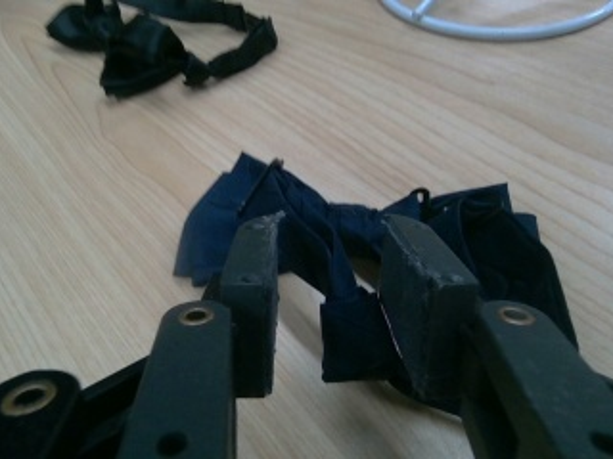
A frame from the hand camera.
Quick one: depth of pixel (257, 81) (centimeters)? 20.8 cm
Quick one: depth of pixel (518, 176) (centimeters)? 15.7 cm
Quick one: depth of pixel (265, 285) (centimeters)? 7.2 cm
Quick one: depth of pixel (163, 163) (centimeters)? 18.1 cm
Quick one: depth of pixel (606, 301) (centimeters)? 12.5 cm
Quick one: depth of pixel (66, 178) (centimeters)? 18.1 cm
